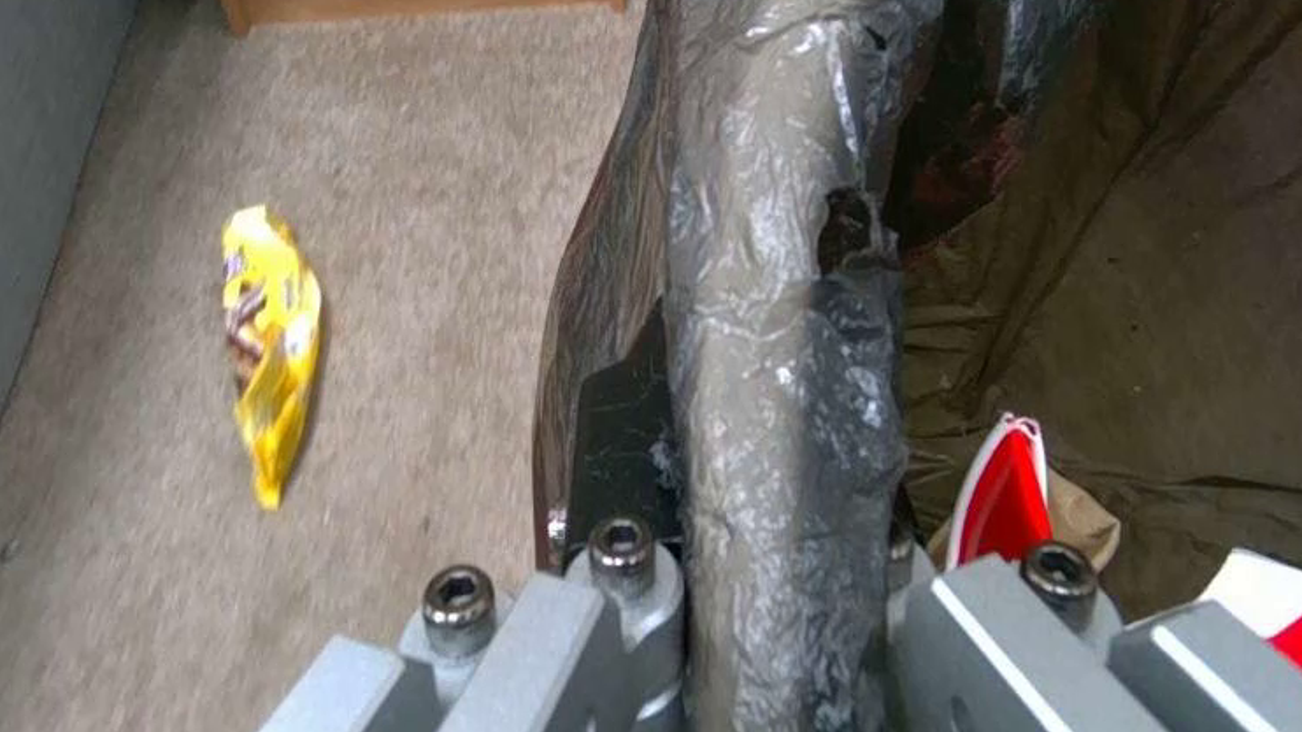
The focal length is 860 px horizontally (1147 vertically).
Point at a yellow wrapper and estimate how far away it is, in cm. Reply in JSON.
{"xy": [272, 343], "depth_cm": 62.0}
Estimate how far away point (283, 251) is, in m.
0.671
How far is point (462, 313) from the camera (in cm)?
66.5
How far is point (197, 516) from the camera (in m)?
0.582
